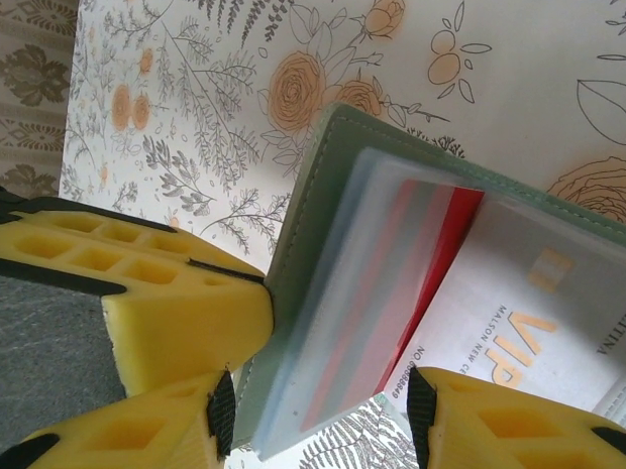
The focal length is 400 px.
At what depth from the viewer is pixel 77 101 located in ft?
1.364

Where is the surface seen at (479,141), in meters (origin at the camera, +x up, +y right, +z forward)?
(0.033, 0.059, 0.139)

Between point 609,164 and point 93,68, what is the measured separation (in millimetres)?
429

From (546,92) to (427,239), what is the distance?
0.063 metres

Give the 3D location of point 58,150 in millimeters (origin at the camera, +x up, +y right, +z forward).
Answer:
(108, -330, 508)

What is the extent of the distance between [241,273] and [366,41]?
4.86 inches

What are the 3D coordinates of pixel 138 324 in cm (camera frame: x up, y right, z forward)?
(-1.7, -3.3, 7.5)

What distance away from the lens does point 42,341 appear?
0.073 metres

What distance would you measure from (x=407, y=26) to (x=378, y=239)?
10.4cm

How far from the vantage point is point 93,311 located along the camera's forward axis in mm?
73

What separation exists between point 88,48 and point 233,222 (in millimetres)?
296

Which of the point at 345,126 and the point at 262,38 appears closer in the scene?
the point at 345,126

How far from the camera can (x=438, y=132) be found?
0.149m

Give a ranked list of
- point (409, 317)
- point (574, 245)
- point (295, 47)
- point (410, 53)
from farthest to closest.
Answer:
point (295, 47) → point (410, 53) → point (409, 317) → point (574, 245)

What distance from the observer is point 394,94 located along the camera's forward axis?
0.532ft

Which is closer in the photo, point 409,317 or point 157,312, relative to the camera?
point 157,312

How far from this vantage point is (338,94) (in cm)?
18.1

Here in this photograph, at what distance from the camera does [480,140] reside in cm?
13.9

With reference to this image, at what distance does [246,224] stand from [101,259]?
0.139 m

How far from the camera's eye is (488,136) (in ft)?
0.450

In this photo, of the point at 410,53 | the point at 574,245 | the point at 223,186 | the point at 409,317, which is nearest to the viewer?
the point at 574,245

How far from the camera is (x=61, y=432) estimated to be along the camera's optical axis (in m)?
0.063

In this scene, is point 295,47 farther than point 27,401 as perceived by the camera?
Yes
